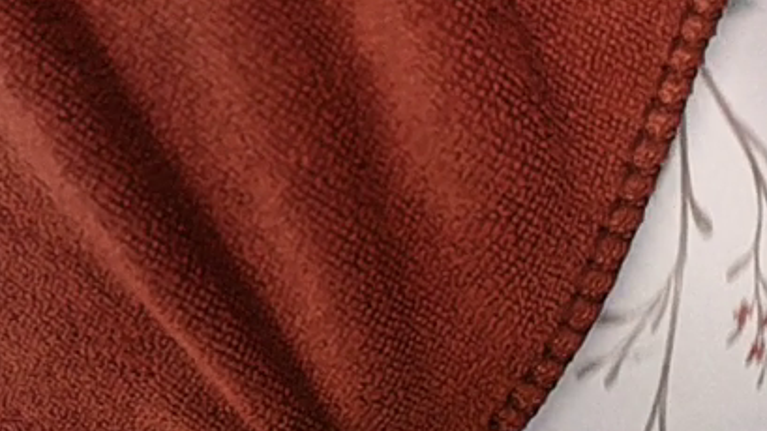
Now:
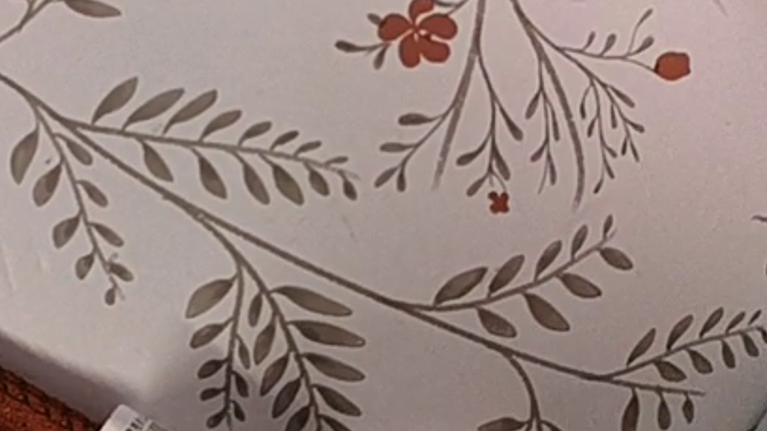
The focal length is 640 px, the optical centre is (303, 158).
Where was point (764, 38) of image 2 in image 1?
out of view
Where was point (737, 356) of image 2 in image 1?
out of view
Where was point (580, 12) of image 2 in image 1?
out of view
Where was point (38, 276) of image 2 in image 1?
out of view
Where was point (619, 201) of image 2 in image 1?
out of view
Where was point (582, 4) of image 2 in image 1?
out of view
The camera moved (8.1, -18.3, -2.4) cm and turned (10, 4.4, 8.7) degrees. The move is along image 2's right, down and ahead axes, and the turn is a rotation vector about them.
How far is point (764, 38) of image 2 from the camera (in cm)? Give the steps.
In image 1: out of view, so can't triangulate
Depth by eye ≈ 10.7 cm
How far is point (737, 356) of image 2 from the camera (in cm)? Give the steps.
In image 1: out of view, so can't triangulate
Depth by eye ≈ 10.7 cm
